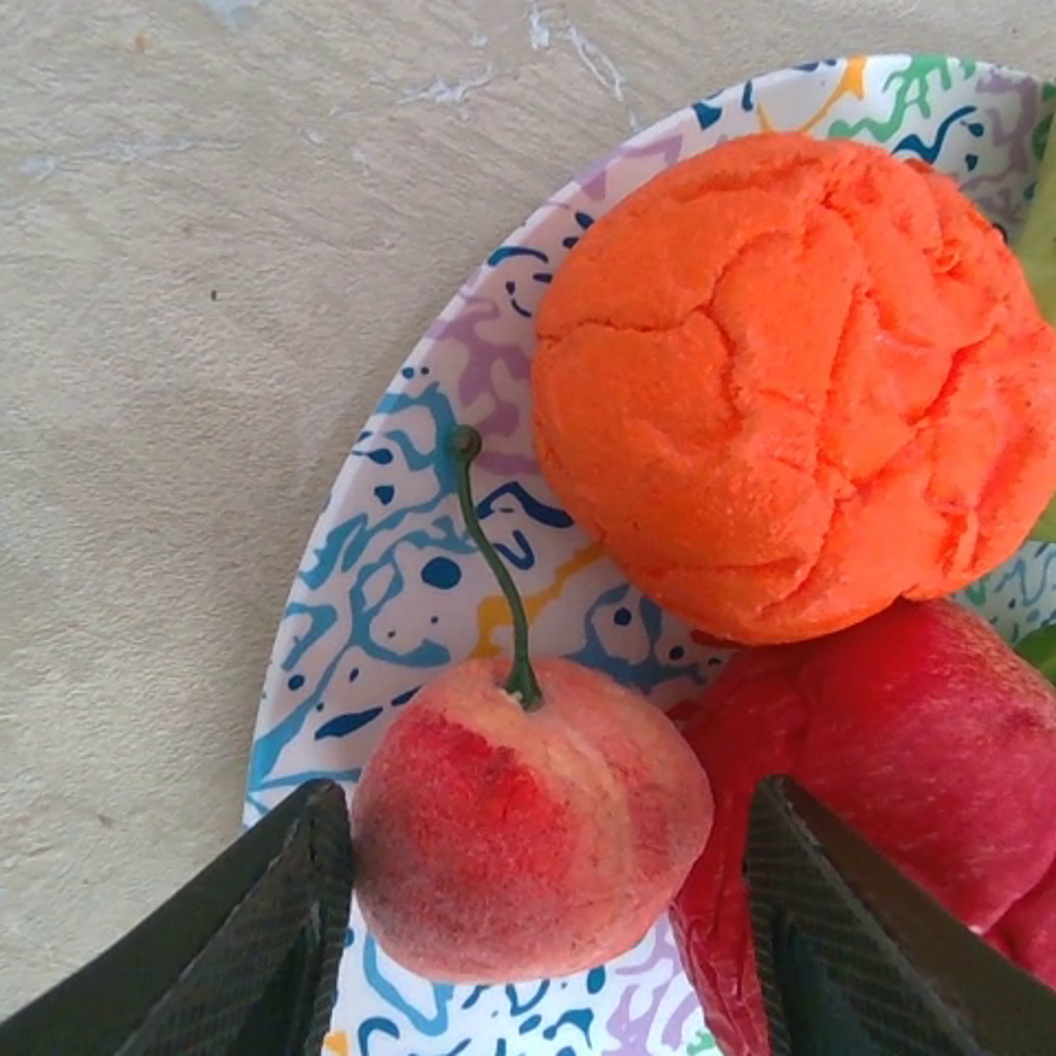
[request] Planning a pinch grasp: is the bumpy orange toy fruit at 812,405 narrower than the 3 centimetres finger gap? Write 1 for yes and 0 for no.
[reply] 0
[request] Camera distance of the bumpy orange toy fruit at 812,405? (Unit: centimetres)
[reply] 8.3 centimetres
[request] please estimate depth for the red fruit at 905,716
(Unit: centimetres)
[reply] 9.4 centimetres
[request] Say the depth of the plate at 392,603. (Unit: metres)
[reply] 0.118 metres
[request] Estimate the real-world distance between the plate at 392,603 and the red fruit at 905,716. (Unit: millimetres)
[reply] 66 millimetres
